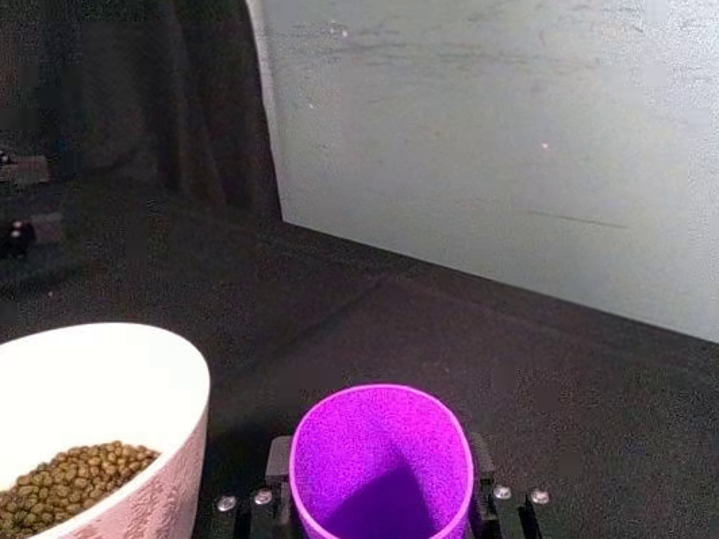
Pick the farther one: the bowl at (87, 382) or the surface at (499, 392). The surface at (499, 392), I'd say.
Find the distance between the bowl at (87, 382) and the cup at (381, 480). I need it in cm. Around 16.9 centimetres.
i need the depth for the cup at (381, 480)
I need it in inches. The camera is 6.7 inches from the cup at (381, 480).
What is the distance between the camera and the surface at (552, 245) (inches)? 28.3 inches, roughly.
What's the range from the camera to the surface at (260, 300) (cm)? I'd estimate 43.4 centimetres.
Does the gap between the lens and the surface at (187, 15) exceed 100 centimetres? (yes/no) No.
